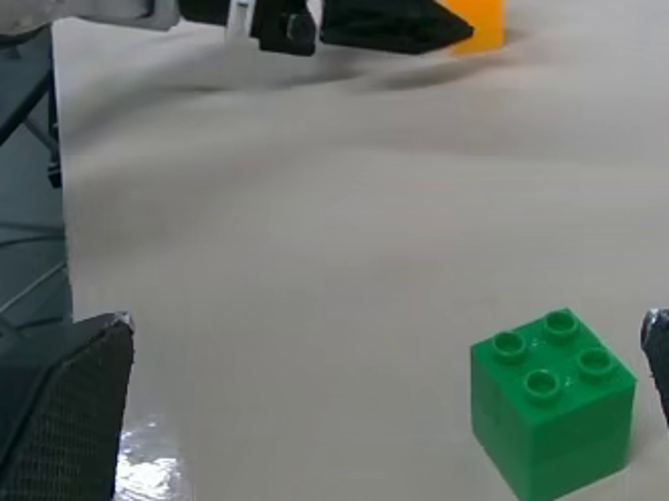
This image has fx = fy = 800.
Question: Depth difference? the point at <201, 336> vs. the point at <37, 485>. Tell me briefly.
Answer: Close to 21 cm.

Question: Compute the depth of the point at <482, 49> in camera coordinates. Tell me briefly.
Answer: Approximately 41 cm.

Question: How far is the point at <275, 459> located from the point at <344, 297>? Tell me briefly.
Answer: Roughly 7 cm.

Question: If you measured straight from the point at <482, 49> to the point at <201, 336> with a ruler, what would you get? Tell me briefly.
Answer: About 22 cm.

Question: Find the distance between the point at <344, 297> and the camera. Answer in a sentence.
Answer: I'd say 28 cm.

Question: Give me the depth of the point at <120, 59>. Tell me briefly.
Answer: Maybe 46 cm.

